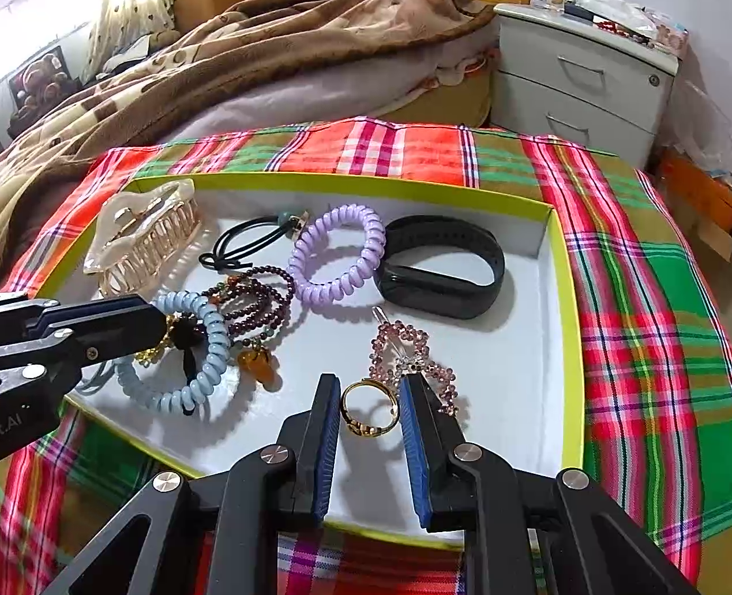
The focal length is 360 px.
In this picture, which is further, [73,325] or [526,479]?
[73,325]

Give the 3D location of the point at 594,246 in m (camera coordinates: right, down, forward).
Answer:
(0.132, -0.029, 0.174)

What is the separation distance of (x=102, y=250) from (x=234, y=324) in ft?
0.330

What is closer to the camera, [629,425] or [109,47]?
[629,425]

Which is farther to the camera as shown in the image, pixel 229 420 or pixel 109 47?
pixel 109 47

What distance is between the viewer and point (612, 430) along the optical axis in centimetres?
11.4

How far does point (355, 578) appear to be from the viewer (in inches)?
3.75

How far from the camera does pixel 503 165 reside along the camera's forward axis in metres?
0.222

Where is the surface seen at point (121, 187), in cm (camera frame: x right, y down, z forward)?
(-22.5, -10.1, 25.9)

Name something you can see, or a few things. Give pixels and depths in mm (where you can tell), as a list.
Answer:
- black elastic (248, 244)
- black wristband (445, 268)
- plaid cloth (658, 314): 142 mm
- pink crystal hair clip (410, 354): 140 mm
- lilac coil hair tie (338, 253)
- gold ring (370, 409)

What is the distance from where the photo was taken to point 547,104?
24.04 inches

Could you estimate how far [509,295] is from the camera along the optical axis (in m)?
0.162

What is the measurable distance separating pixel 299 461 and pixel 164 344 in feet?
0.374

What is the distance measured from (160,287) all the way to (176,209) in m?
0.046

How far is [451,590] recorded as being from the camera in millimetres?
89

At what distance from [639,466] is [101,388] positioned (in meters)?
0.256

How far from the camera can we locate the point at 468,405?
132mm

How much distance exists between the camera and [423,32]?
540 millimetres
